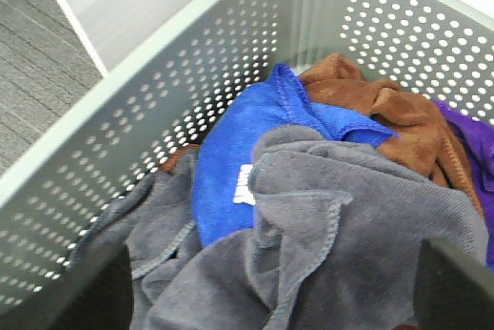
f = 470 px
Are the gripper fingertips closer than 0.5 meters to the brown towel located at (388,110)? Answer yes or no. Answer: Yes.
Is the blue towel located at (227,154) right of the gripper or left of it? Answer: Left, judging by the image.
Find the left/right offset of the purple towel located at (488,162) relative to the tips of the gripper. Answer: That's 16.2 centimeters right.
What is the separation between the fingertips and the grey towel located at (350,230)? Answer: The fingertips are 15.1 centimeters from the grey towel located at (350,230).
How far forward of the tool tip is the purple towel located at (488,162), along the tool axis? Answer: That'd be 21.8 centimeters.
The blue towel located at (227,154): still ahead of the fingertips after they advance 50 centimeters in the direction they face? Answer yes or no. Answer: No.
